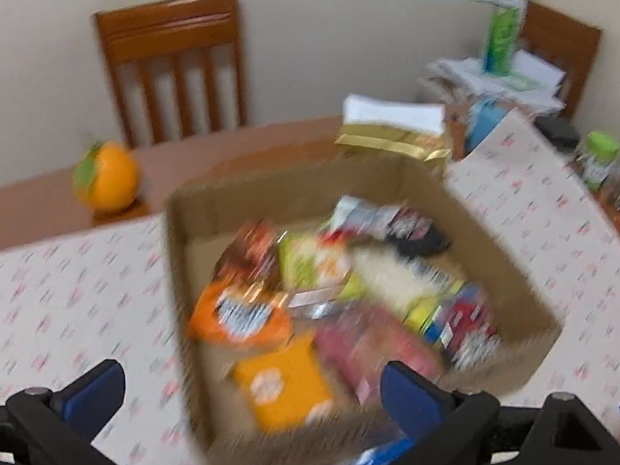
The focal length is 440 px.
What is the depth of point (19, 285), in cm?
42.1
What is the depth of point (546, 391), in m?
0.285
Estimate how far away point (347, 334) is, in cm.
30.4
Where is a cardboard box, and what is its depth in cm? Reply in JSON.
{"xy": [207, 214], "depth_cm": 41.0}
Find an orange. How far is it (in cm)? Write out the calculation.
Pixel: (106, 176)
Opposite edges: (85, 202), (131, 155)
Span in the image = √((131 − 85)² + (202 − 155)²) = 66 px
True span ≈ 7.5 cm
Distance from the camera = focal length × true span ÷ span in the image = 440 × 7.5 ÷ 66 = 50.0 cm
